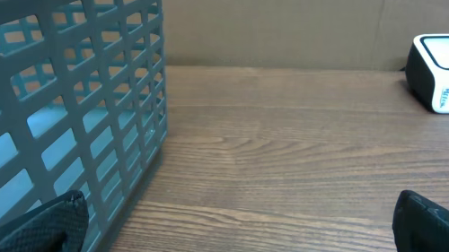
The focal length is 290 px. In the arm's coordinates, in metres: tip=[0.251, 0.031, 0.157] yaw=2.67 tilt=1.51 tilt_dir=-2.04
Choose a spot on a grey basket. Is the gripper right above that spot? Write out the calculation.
Grey basket: at (57, 94)
Going straight down, the gripper lands: below the image
Gap right in the image ≈ -0.099 m
Gap up in the image ≈ 0.077 m
Image right, in the arm's axes = (cos(yaw), sin(yaw)) = (cos(2.67), sin(2.67)) = (-0.891, 0.454)
Image up, in the arm's axes = (-sin(yaw), cos(yaw)) = (-0.454, -0.891)
Move = gap right × image right + gap up × image up = -0.099 × (-0.891, 0.454) + 0.077 × (-0.454, -0.891) = (0.053, -0.114) m
New position = tip + move = (0.251, 0.031) + (0.053, -0.114) = (0.304, -0.083) m
Distance to move = √(0.053² + (-0.114)²) = 0.126 m
Lined up (within 0.02 m)? 0.126 ≥ 0.02, so no
